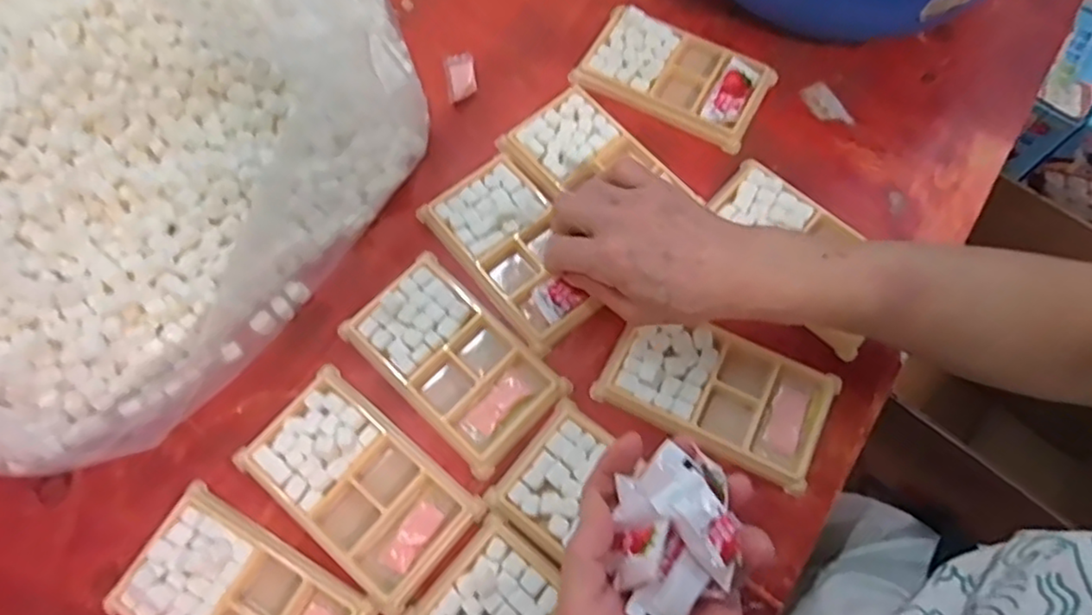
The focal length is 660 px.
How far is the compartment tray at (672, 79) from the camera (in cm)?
50.4
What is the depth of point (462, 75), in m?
0.511
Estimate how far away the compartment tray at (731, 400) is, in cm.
41.9
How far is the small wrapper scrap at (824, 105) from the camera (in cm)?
50.2
